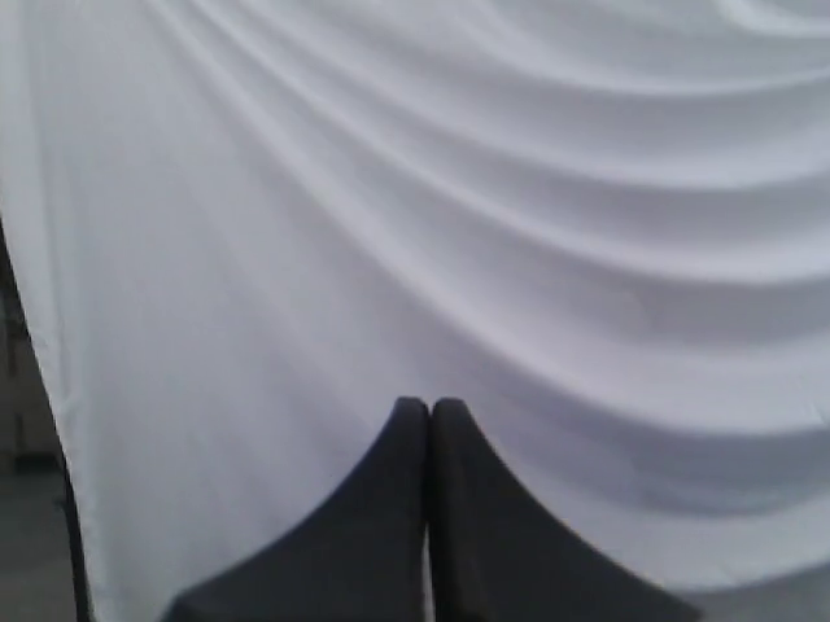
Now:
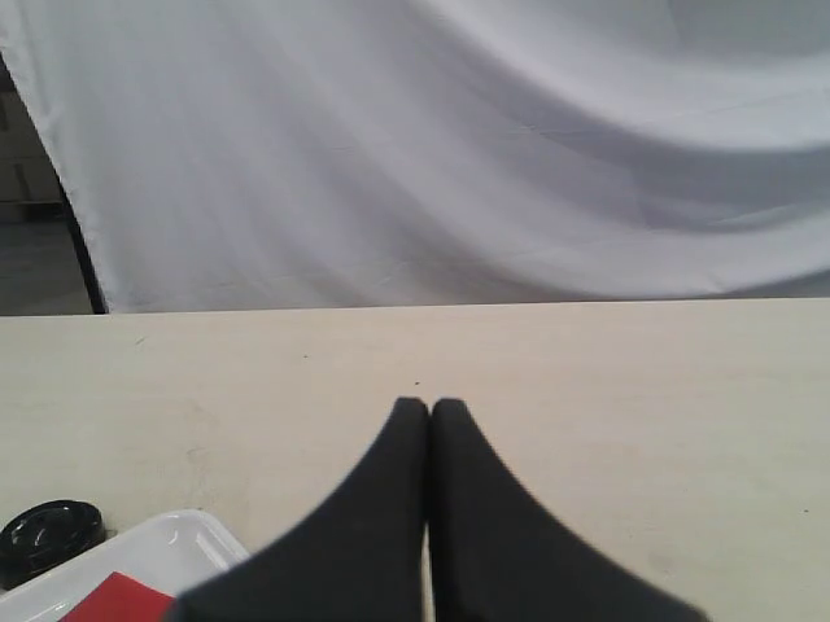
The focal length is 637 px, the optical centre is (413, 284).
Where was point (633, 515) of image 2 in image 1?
out of view
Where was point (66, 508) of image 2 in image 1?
out of view
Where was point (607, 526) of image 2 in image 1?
out of view
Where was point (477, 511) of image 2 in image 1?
on the gripper
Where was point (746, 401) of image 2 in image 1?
out of view
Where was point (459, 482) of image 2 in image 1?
on the gripper
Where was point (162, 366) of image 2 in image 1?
out of view
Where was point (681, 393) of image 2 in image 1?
out of view
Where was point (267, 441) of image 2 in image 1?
out of view
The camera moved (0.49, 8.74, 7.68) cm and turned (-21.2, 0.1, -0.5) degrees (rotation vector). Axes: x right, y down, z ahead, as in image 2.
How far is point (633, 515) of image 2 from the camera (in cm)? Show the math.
Same point in image 1: out of view, so can't triangulate
Depth by eye ≈ 41.0 cm
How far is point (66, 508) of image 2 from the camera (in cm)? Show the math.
Same point in image 1: out of view, so can't triangulate
Depth by eye ≈ 41.4 cm
